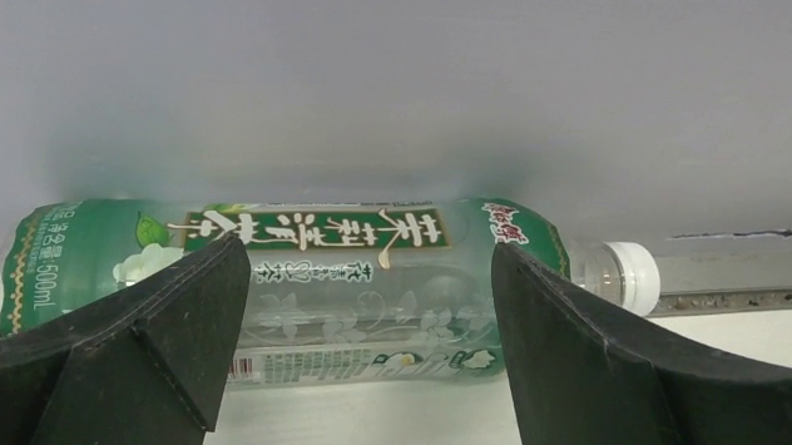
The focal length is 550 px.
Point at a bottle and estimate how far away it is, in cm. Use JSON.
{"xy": [367, 308], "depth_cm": 17.0}
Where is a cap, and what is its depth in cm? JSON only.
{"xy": [637, 262], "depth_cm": 20.7}
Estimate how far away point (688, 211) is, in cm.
25.5
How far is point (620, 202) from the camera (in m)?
0.241
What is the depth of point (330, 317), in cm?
16.8
